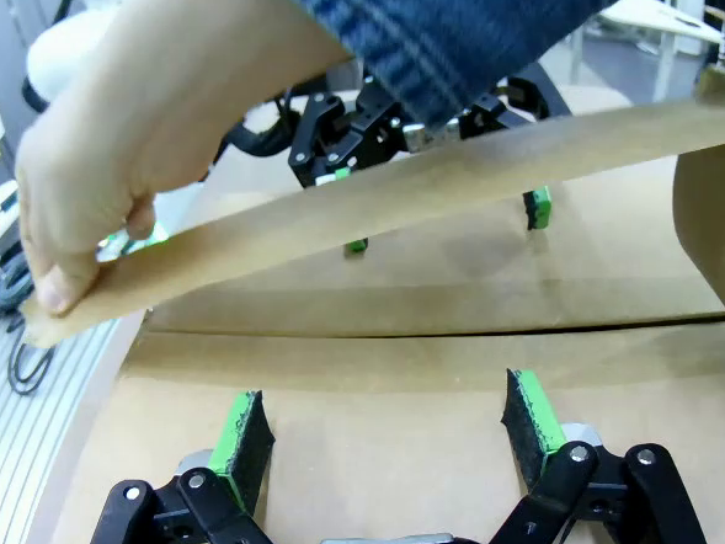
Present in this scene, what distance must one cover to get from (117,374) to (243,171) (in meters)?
0.302

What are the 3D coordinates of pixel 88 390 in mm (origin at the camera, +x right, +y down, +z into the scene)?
(-218, 92, 302)

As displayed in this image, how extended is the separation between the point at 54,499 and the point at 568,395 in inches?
14.02

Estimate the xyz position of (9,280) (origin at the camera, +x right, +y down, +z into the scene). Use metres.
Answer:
(-0.627, 0.008, 0.624)

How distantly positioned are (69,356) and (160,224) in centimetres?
23.5

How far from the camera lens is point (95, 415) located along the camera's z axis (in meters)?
0.286

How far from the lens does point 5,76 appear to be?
6.853 ft

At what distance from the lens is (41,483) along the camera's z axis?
391 mm

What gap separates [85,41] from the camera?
1.439 feet

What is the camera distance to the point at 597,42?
358.7 centimetres

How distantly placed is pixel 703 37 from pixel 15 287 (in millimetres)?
2076

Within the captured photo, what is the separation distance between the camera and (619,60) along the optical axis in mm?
3143

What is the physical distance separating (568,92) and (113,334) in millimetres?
691

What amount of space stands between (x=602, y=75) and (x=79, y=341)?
355.7 cm

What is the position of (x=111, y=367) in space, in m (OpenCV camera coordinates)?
(-0.202, 0.075, 0.318)

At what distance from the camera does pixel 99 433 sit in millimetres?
270

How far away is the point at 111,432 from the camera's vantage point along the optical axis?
10.64 inches

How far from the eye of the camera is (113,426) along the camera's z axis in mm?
274
